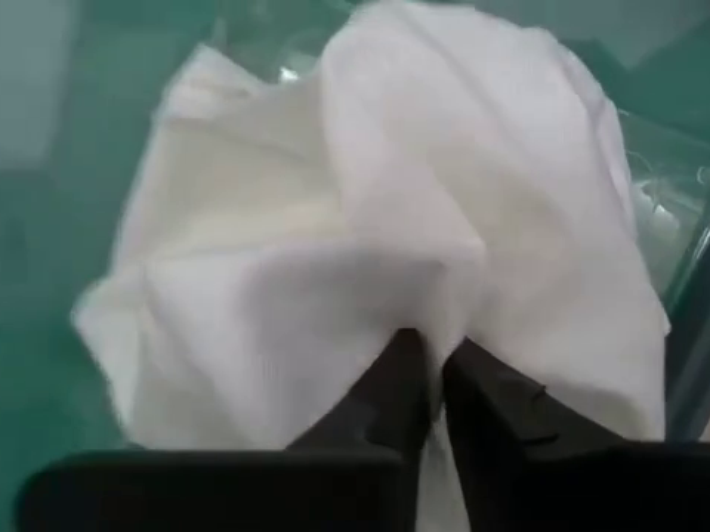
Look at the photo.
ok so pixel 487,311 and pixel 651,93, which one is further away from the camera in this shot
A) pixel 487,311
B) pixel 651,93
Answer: B)
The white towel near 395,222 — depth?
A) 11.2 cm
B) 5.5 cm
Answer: A)
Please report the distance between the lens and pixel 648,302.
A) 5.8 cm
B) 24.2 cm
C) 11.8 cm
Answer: C)
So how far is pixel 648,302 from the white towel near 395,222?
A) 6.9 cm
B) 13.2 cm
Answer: A)
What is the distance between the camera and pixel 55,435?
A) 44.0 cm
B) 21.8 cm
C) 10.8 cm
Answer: B)
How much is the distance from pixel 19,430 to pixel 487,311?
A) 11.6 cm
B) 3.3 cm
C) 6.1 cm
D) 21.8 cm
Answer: D)
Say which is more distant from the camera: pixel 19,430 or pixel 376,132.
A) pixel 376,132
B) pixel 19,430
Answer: B)
